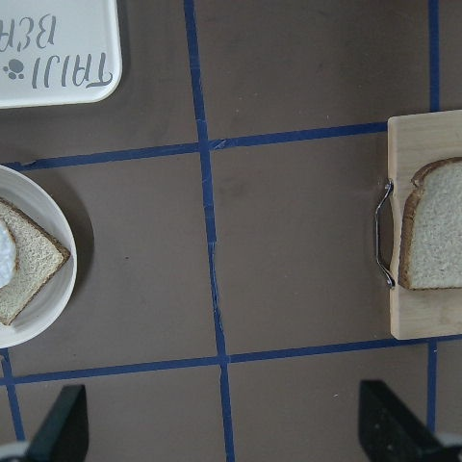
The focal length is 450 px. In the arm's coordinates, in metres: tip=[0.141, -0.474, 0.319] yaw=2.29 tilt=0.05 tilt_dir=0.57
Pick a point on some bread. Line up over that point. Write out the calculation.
Bread: at (447, 233)
Going straight down, the gripper lands at: (200, 244)
Offset right in the image ≈ 0.252 m
Offset up in the image ≈ 0.011 m
Image right, in the arm's axes = (cos(yaw), sin(yaw)) = (cos(2.29), sin(2.29)) = (-0.659, 0.752)
Image up, in the arm's axes = (-sin(yaw), cos(yaw)) = (-0.752, -0.659)
Move = offset right × image right + offset up × image up = 0.252 × (-0.659, 0.752) + 0.011 × (-0.752, -0.659) = (-0.174, 0.182) m
New position = tip + move = (0.141, -0.474) + (-0.174, 0.182) = (-0.033, -0.292) m
Distance to move = √((-0.174)² + 0.182²) = 0.252 m
Lined up already (within 0.02 m)? 0.252 ≥ 0.02, so no
